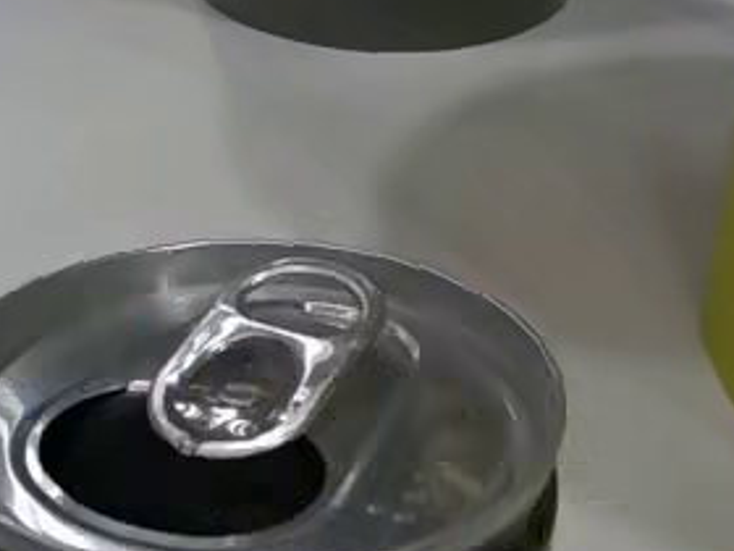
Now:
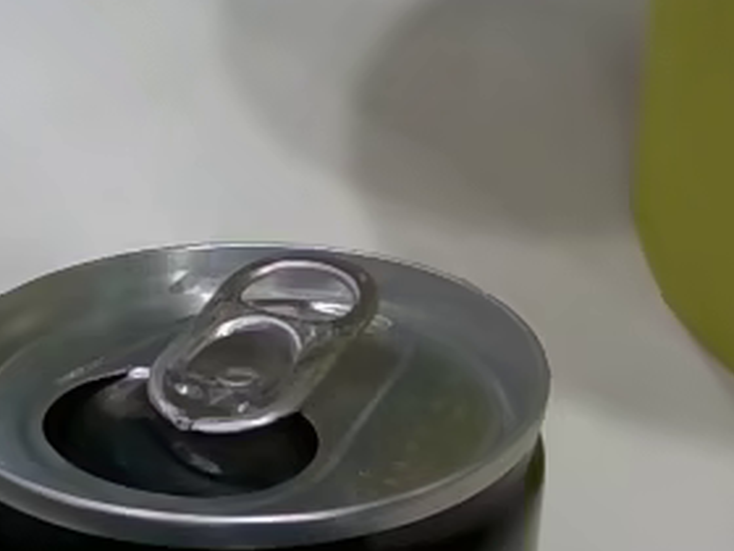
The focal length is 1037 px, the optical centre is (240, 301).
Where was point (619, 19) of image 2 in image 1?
[658, 144]
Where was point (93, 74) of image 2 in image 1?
[81, 149]
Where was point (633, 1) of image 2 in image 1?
[670, 128]
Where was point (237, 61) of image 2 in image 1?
[244, 150]
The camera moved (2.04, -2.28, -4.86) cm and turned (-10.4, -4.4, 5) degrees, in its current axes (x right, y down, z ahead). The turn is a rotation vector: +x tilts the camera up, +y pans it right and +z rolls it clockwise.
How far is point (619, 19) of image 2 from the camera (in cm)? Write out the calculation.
Same point in image 1: (658, 144)
Lens distortion: small
With the camera's turn undone = (658, 144) rotated by (10.4, 4.4, -5) degrees = (752, -109)
Shift in x = 752 - 619 = 133 px
Pixels from centre = 752 - 240 = 512 px
Depth = (focal length · move right - pixels from centre · move ahead) / shift = (1037 · 2.04 - 512 · (-4.86)) / 133 = (2115.48 - (-2488.32)) / 133 = 4603.8 / 133 = 34.6 cm
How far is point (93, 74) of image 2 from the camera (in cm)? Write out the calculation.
Same point in image 1: (81, 149)
Lens distortion: small
With the camera's turn undone = (81, 149) rotated by (10.4, 4.4, -5) degrees = (135, -36)
Shift in y = -36 - 74 = -110 px
Pixels from centre = -36 - 301 = -337 px
Depth = (focal length · move down - pixels from centre · move ahead) / shift = (1037 · (-2.28) - (-337) · (-4.86)) / (-110) = (-2364.36 - 1637.82) / (-110) = -4002.18 / (-110) = 36.4 cm
